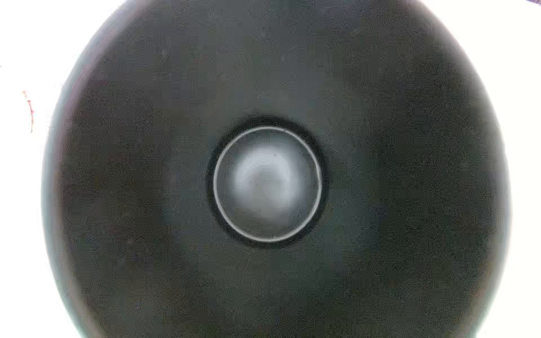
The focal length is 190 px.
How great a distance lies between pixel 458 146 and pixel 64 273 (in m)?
0.114

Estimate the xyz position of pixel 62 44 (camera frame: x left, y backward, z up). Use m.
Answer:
(0.177, -0.166, 0.110)

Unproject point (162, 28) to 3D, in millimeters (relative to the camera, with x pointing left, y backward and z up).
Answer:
(30, -56, 42)

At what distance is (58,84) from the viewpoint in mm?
163

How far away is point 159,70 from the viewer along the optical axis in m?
0.062

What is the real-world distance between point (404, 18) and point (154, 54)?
0.242 ft

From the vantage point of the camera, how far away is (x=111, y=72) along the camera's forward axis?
0.182 ft

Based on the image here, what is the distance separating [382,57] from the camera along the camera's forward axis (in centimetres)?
6.1

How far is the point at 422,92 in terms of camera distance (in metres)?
0.059

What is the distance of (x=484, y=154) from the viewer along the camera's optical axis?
52mm

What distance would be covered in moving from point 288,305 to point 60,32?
10.56 inches

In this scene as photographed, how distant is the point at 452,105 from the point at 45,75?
0.894ft

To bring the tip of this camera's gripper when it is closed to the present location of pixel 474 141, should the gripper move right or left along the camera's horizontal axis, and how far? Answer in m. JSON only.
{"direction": "right", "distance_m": 0.059}

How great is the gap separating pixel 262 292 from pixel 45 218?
0.074 metres

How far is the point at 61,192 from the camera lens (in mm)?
52

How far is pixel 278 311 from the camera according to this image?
0.229 ft

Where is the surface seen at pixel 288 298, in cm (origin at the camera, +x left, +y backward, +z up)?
(-1.0, -7.9, -4.7)

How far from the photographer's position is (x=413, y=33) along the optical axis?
5.4cm

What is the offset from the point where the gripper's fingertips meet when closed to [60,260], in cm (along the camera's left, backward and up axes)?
(5.3, 4.4, 3.1)

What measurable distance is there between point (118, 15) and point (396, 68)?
0.082 metres

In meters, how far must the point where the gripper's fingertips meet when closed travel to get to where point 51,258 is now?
0.077
